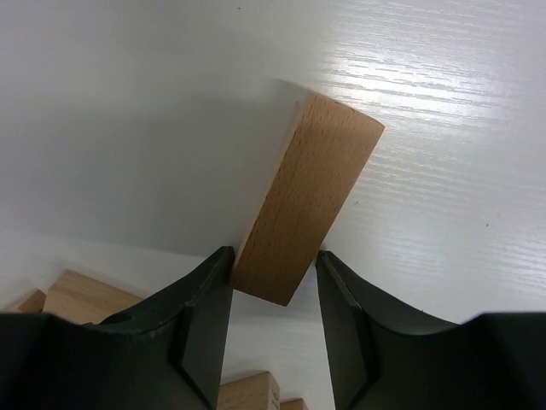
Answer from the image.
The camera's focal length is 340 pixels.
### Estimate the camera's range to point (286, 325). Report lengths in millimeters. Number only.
167

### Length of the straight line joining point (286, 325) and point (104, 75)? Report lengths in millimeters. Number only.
134

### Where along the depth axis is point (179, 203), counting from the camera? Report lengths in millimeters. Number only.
142

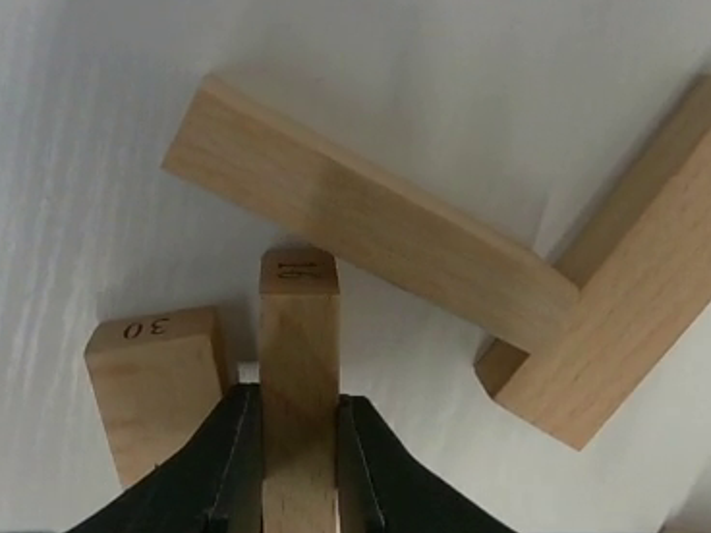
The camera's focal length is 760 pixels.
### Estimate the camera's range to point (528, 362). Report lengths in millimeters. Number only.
151

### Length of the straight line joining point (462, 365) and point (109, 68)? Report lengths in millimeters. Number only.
92

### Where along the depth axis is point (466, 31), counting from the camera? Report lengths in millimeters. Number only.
142

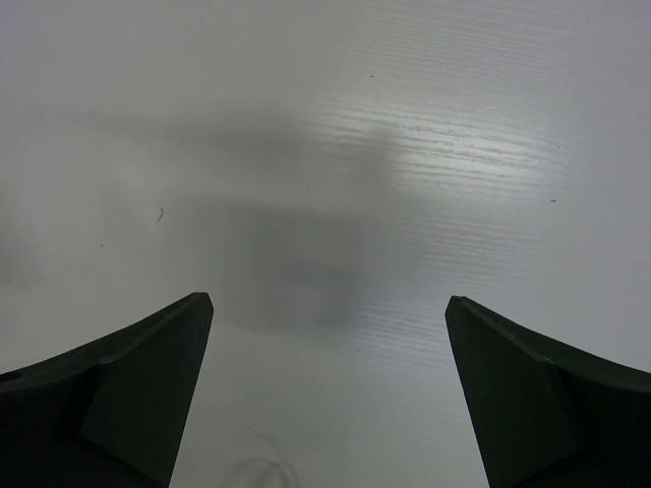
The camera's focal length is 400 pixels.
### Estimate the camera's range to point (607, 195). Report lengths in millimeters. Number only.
234

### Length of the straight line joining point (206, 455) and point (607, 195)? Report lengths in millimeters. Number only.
333

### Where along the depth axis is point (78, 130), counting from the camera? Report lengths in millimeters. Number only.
257

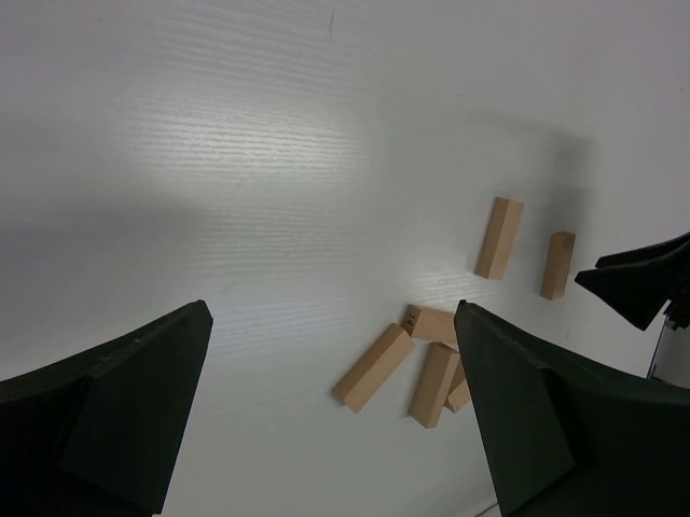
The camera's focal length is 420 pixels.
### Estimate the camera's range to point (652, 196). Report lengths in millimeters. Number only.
579

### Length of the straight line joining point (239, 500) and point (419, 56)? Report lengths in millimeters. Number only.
346

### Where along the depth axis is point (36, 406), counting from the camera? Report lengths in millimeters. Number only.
67

